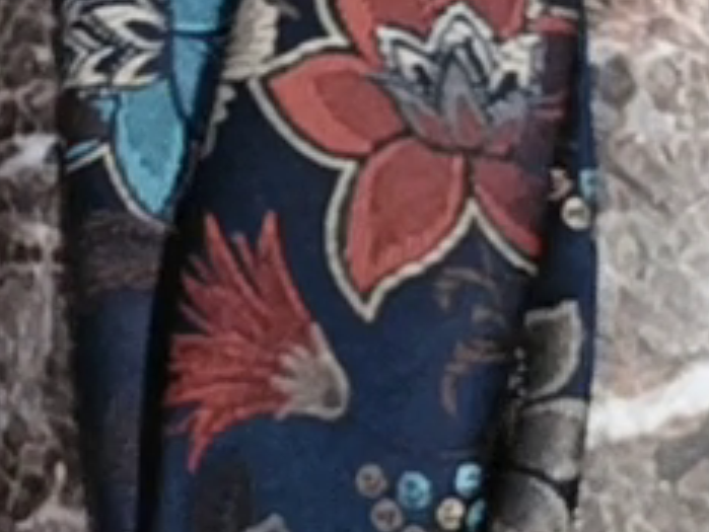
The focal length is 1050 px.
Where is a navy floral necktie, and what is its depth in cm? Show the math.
Position in the image: (378, 110)
Edges: (60, 115), (594, 154)
Size in pixels = √((594 − 60)² + (154 − 115)²) = 535 px
Physical size ≈ 5.5 cm
Depth = focal length × physical size / size in pixels = 1050 × 5.5 / 535 = 10.8 cm
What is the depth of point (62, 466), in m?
0.10
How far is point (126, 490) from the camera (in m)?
0.10
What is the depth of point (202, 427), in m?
0.10
